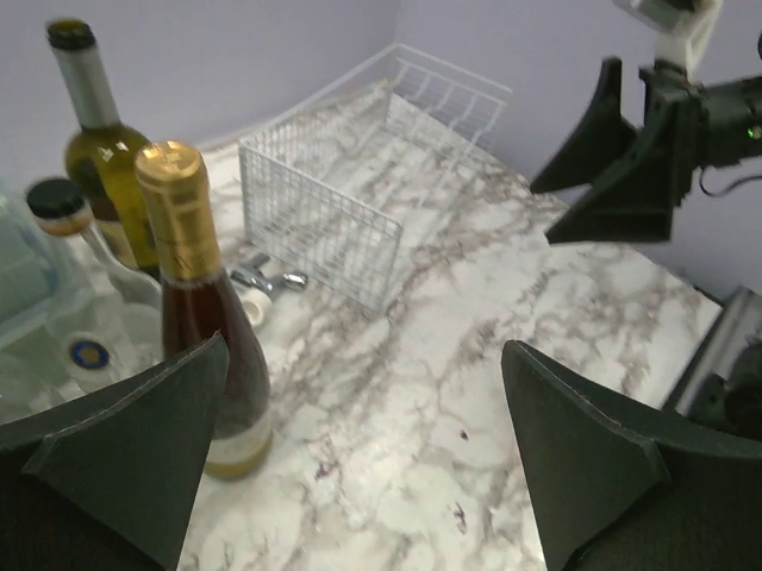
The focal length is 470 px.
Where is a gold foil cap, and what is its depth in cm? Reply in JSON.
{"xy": [170, 169], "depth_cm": 19.5}
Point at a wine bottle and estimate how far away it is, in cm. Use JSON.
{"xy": [203, 303], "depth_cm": 25.9}
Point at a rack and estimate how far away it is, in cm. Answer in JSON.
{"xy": [353, 179], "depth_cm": 73.1}
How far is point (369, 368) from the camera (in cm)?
52.1
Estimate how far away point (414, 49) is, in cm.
88.9
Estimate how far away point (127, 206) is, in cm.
40.3
